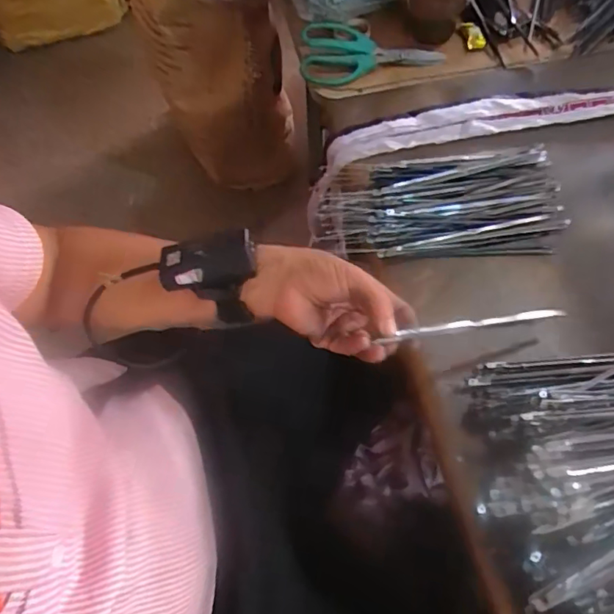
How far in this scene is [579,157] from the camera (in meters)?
0.578

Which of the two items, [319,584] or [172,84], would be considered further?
[172,84]

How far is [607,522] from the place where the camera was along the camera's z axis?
1.152 ft

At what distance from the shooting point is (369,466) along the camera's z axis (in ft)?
3.135

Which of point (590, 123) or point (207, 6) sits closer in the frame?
point (590, 123)

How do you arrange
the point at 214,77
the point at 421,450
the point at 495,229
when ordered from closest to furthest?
the point at 495,229, the point at 421,450, the point at 214,77

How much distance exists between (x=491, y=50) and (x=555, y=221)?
0.287 metres

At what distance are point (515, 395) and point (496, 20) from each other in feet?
1.633

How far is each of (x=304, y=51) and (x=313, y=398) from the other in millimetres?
437

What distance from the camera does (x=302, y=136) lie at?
4.948ft

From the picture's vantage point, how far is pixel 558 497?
1.164 ft

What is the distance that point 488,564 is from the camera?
394mm

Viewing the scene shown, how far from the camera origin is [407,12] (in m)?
0.646

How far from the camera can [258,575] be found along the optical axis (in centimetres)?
52.9

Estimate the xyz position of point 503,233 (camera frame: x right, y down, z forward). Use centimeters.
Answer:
(20.1, -7.6, 52.4)

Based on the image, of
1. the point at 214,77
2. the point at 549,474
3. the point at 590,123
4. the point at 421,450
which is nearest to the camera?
the point at 549,474

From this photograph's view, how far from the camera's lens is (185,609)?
38.5 cm

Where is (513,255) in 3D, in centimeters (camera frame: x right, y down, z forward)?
(20.9, -5.2, 51.7)

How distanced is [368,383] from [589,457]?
0.277m

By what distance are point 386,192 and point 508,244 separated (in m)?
0.135

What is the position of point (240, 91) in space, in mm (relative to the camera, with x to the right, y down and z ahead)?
(-140, -455, 1081)

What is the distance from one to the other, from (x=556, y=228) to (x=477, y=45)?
0.299 metres

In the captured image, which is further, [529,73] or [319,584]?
[529,73]
